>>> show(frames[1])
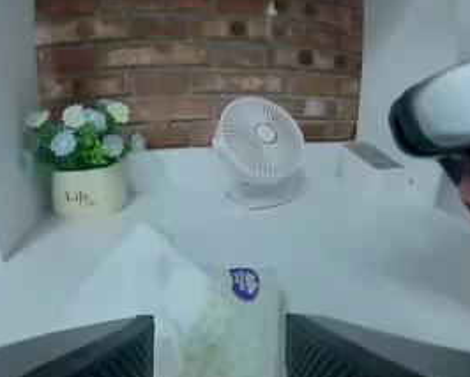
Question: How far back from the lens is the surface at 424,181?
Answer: Depth: 47 centimeters.

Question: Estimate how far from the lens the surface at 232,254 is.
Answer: 34 centimeters, roughly.

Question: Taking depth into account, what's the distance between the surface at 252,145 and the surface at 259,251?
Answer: ~16 centimeters

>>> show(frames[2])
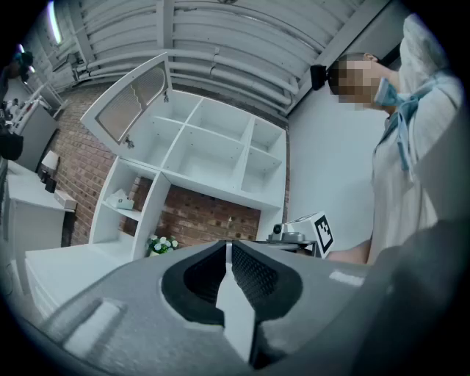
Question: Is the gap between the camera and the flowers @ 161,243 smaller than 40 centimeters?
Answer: no

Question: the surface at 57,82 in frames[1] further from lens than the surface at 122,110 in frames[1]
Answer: yes

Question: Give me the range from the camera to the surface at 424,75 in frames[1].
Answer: I'd say 43 centimeters.

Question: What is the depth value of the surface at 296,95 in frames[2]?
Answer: I'd say 109 centimeters.

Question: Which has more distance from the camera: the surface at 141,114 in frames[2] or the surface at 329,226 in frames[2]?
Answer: It's the surface at 141,114 in frames[2].

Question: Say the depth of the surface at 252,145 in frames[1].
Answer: 41 centimeters from the camera.

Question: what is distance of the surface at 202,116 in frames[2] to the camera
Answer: That's 85 centimeters.

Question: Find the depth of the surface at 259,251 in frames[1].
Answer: About 34 centimeters.

